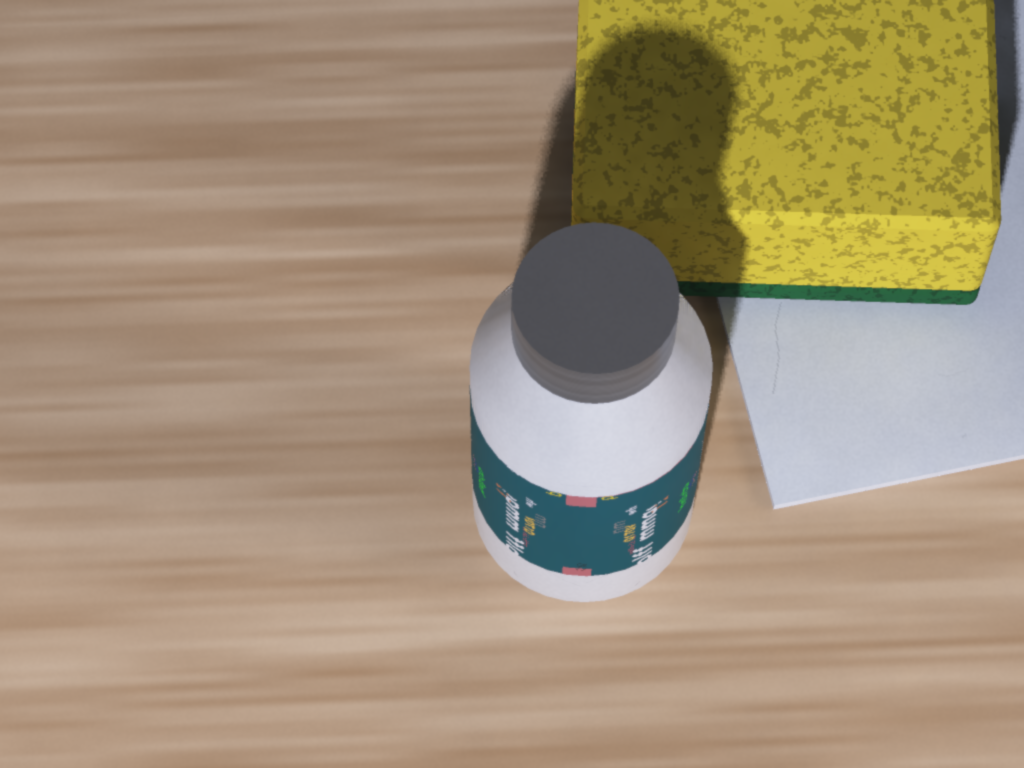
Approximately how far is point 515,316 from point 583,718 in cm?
10.5

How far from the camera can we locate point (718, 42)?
640mm

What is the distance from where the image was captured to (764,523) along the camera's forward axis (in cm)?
63.8

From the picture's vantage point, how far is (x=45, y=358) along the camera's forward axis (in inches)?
25.70

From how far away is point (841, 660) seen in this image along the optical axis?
626 mm

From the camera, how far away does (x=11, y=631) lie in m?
0.628

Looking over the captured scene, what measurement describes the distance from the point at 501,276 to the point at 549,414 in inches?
4.00

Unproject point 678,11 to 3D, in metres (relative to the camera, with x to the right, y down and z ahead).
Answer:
(0.034, -0.077, 0.643)

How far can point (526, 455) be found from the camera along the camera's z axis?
57.2 cm

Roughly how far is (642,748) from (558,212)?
0.397ft

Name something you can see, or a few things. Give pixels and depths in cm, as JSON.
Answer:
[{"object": "bottle", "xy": [588, 415], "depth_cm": 56.2}]

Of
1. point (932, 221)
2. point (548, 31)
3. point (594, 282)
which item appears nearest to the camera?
point (594, 282)

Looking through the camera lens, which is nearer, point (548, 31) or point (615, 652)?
point (615, 652)

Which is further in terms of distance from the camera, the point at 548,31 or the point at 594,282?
the point at 548,31

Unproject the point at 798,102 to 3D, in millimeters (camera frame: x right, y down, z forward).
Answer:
(58, -57, 634)

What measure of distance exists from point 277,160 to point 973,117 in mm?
150

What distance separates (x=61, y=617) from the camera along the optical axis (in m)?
0.629

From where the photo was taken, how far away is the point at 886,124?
2.073 feet
